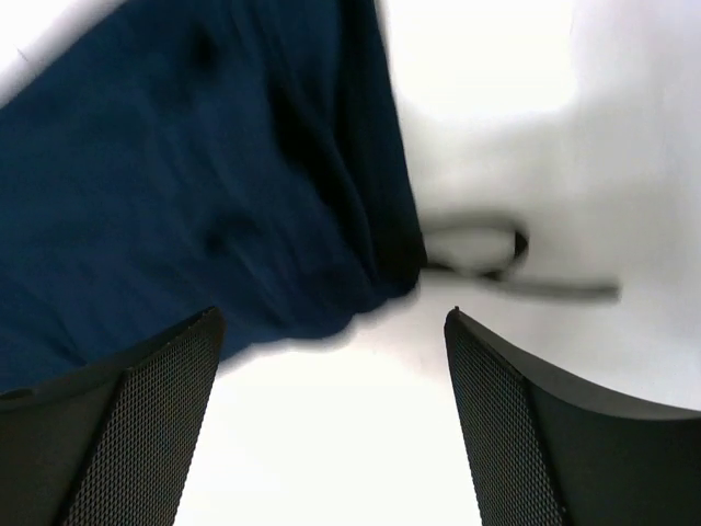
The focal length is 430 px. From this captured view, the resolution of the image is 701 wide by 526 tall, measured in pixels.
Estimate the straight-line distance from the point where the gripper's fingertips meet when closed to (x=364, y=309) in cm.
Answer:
10.8

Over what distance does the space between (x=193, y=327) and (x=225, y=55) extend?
0.529ft

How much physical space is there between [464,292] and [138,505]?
182 millimetres

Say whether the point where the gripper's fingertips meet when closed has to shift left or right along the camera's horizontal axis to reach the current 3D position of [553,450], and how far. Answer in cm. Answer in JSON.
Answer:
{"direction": "right", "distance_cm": 4.0}

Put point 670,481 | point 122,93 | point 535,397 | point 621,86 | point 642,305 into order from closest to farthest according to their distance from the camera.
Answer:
point 670,481 → point 535,397 → point 621,86 → point 642,305 → point 122,93

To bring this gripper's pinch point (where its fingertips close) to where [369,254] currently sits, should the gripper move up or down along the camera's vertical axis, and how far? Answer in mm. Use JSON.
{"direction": "up", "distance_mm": 25}

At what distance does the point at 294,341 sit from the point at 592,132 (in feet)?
0.672

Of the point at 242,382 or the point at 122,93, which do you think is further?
the point at 242,382

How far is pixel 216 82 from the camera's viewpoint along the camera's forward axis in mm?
228

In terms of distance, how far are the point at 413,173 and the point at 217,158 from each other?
0.112 meters

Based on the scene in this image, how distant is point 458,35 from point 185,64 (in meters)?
0.144

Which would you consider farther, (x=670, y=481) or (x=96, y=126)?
(x=96, y=126)

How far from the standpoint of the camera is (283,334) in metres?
0.284

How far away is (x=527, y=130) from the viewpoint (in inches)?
7.64

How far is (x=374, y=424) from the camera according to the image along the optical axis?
0.955 feet

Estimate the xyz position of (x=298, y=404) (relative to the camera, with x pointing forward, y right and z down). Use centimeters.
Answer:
(30.6, -3.7, 9.7)

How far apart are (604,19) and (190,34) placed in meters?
0.194

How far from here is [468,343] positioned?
0.122m

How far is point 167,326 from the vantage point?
1.037 feet

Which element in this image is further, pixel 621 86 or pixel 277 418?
pixel 277 418

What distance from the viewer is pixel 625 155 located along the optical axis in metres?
0.185

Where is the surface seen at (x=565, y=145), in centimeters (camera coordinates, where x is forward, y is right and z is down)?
(19.1, 9.6, -5.6)

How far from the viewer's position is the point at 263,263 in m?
0.265

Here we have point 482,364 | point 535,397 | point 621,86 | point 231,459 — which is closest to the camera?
point 535,397

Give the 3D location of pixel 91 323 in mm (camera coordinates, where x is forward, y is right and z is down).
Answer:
(345, -210, 44)

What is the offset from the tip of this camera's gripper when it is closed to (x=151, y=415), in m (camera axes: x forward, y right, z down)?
(-0.052, -0.039, 0.017)

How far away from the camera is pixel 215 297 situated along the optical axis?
28.9 centimetres
